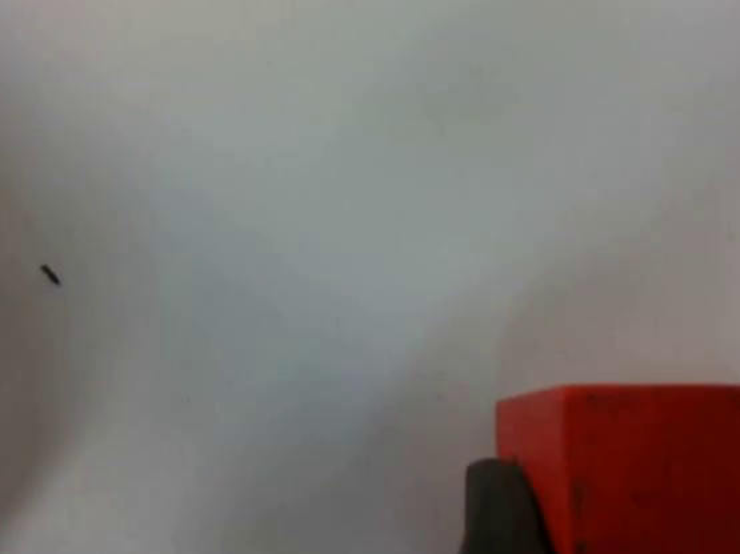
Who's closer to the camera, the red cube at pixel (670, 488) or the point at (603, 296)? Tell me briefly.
The red cube at pixel (670, 488) is in front.

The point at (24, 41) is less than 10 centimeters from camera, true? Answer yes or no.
no

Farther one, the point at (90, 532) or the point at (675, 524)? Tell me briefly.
My answer is the point at (90, 532).

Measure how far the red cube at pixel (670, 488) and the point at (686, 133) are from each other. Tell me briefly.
About 8.8 centimeters apart.

